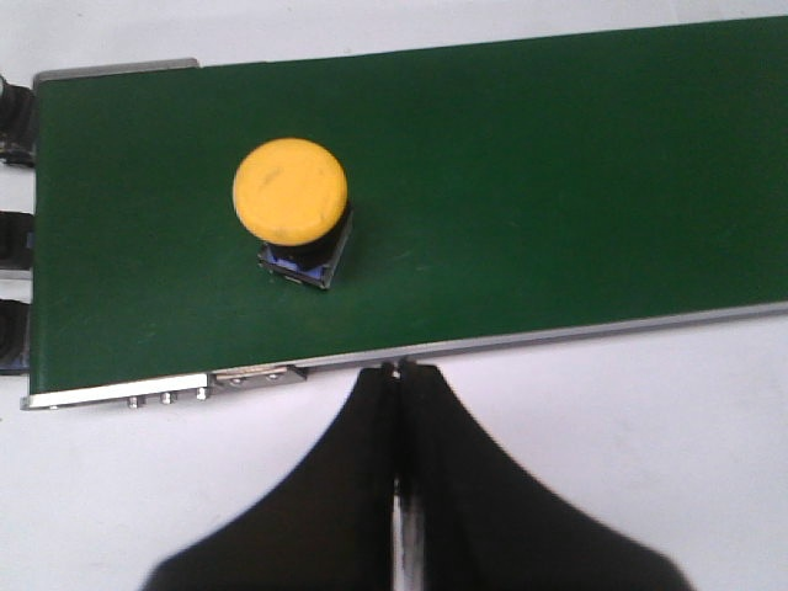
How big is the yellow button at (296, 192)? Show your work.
Actual span: about 4.1 cm
Edges: (233, 192), (346, 192)
Span in the image = 346 - 233 = 113 px
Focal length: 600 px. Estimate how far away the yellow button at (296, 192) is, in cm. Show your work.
Depth = focal length * actual span / span in the image = 600 * 4.1 / 113 = 21.8 cm
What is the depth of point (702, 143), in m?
0.296
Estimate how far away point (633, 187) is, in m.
0.289
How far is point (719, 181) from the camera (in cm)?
29.1
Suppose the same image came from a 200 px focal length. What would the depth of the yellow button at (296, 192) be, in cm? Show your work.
Depth = focal length * actual span / span in the image = 200 * 4.1 / 113 = 7.3 cm
